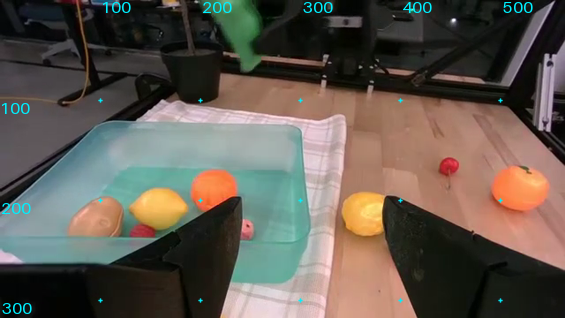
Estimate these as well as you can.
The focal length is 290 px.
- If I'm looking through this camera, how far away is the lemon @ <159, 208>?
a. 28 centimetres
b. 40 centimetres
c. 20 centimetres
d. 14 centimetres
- a. 28 centimetres
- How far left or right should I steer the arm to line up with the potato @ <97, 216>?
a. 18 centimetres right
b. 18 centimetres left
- b. 18 centimetres left
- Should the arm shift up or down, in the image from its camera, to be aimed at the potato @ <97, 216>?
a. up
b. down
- b. down
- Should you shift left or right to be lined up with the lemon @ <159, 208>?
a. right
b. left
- b. left
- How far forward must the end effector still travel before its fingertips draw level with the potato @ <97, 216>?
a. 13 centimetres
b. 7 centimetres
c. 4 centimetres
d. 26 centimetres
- a. 13 centimetres
